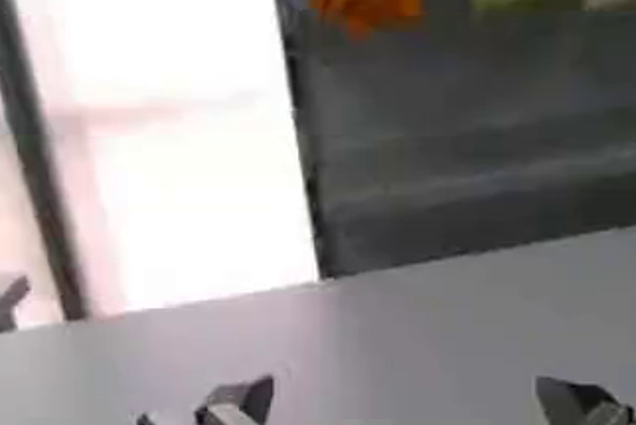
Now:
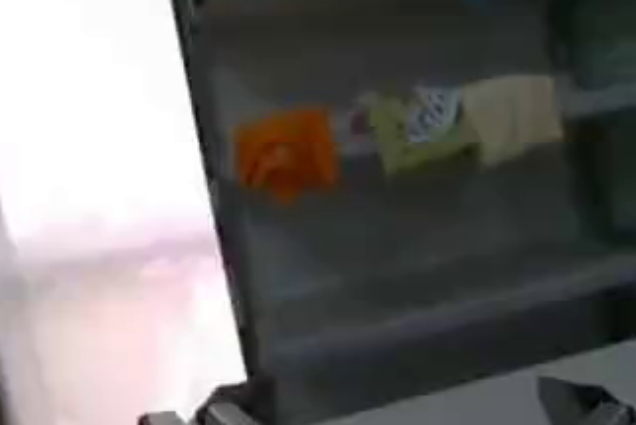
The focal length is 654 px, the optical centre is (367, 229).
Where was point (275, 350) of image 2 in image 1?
[339, 198]
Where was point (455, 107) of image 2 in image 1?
out of view
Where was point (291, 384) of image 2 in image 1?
[352, 231]
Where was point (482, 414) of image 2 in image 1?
[588, 269]
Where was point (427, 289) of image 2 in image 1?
[504, 149]
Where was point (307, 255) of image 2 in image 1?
[376, 106]
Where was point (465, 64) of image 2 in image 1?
out of view
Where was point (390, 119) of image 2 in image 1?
out of view
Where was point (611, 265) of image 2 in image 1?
out of view
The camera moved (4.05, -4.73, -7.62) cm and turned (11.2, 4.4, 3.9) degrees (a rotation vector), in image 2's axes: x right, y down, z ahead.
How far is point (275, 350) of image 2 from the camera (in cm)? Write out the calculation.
Match in image 1: (339, 198)
Lens distortion: small
Without the rotation = (339, 198) rotated by (-11.2, -4.4, -3.9) degrees = (290, 331)
Shift in y = 331 - 350 = -19 px
Pixels from centre = 331 - 229 = 102 px
Depth = (focal length * move down - pixels from centre * move ahead) / shift = (654 * (-4.73) - 102 * (-7.62)) / (-19) = (-3093.42 - (-777.24)) / (-19) = -2316.18 / (-19) = 121.9 cm
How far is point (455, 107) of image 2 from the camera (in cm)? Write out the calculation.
Match in image 1: out of view, so can't triangulate
Depth by eye ≈ 125.3 cm
